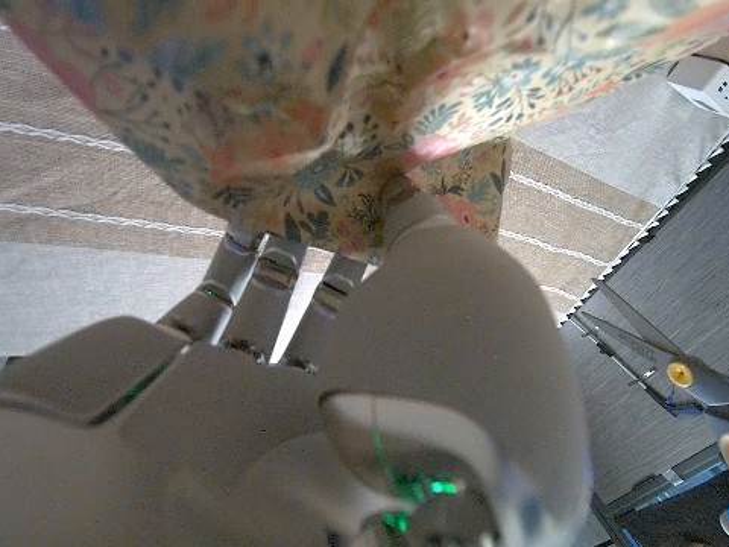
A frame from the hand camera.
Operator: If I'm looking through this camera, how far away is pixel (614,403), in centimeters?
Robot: 180.6 cm
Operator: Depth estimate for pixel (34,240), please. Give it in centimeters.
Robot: 47.2 cm
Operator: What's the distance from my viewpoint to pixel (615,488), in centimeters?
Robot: 173.5 cm
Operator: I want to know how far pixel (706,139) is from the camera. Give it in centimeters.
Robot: 81.6 cm
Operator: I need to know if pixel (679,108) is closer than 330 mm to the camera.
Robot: No
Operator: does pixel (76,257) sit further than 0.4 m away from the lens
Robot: Yes
